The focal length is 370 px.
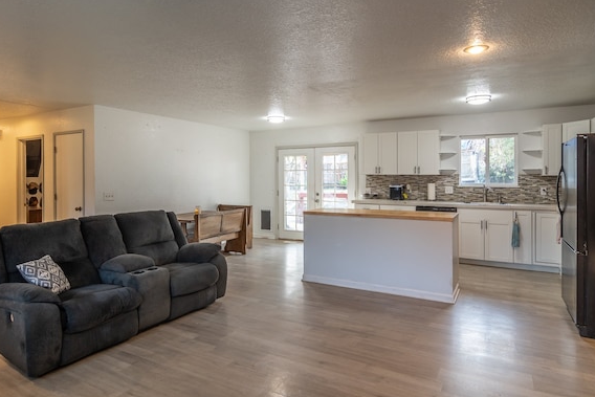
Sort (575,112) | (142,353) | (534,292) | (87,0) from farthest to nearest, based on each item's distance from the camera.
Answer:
(575,112), (534,292), (142,353), (87,0)

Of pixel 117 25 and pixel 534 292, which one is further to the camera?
pixel 534 292

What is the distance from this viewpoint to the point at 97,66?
3562 mm

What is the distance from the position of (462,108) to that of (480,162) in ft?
3.50

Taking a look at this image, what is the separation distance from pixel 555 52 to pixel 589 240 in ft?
5.40

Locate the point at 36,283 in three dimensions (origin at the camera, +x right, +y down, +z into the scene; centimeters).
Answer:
(-200, 65, 283)

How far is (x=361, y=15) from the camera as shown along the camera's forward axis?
96.8 inches

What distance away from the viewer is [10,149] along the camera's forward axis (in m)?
6.45

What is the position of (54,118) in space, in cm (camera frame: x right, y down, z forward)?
(-380, -125, 579)

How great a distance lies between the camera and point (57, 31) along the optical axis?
2.74 meters

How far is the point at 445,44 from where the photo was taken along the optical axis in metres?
3.02

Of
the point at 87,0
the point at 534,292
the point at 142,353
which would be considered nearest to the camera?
the point at 87,0

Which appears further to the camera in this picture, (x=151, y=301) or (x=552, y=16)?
(x=151, y=301)

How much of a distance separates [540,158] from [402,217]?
3153 mm

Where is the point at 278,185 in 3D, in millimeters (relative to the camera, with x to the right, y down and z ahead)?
(-431, -282, 8249)

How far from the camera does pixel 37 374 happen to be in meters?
2.54

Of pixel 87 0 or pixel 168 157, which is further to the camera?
pixel 168 157

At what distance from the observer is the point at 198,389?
2.41 m

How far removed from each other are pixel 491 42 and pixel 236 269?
4.26 meters

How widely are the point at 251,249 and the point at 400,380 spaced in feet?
15.8

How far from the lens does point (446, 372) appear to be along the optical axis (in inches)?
102

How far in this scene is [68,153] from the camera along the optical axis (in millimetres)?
5644

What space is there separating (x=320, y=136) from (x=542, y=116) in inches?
152
